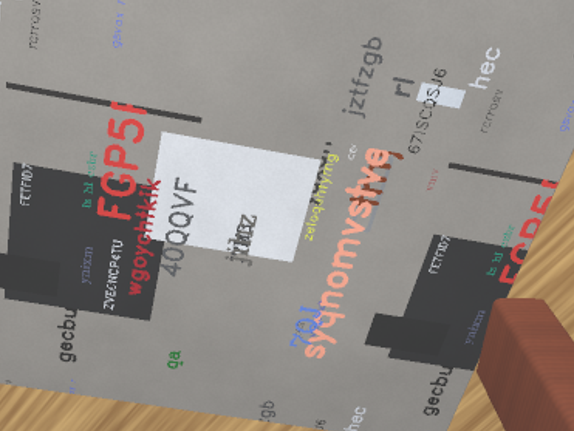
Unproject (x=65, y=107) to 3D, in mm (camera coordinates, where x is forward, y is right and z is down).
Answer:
(191, -67, -33)

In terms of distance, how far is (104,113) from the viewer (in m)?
0.194

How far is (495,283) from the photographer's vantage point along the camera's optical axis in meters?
0.236

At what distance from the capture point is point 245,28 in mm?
187

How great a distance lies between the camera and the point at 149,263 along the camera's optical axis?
0.717 ft

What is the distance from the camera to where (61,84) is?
0.618 ft

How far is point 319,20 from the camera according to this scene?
189 mm

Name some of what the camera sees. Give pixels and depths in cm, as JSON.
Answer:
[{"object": "box", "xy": [260, 98], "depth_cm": 19.7}]

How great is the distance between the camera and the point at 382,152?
20.9cm

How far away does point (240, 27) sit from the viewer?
0.187 m

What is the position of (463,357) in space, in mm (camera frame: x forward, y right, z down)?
(249, 64, 52)
